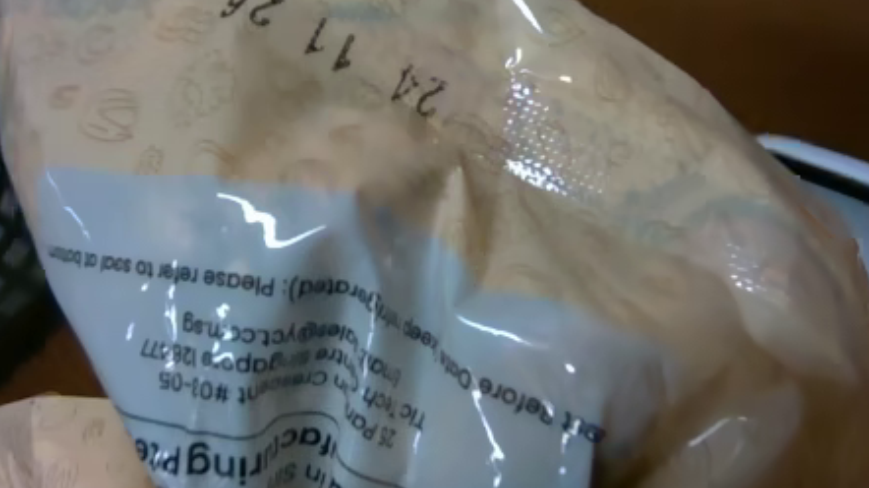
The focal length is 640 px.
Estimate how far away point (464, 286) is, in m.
0.07
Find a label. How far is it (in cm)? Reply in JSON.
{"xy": [380, 398], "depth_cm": 6.6}
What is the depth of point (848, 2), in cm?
23.8
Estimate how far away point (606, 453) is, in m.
0.07
